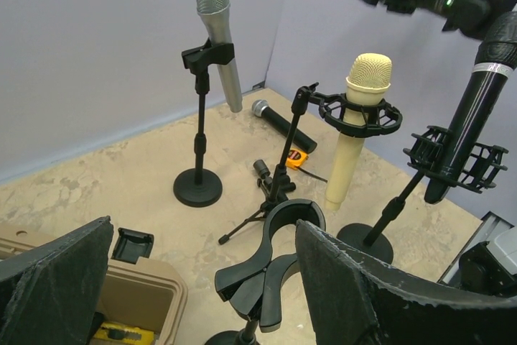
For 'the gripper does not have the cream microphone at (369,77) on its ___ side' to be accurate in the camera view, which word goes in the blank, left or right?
Left

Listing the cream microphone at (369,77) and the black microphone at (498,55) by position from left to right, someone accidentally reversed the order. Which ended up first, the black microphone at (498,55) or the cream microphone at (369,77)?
The black microphone

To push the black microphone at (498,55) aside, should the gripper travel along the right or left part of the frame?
Right

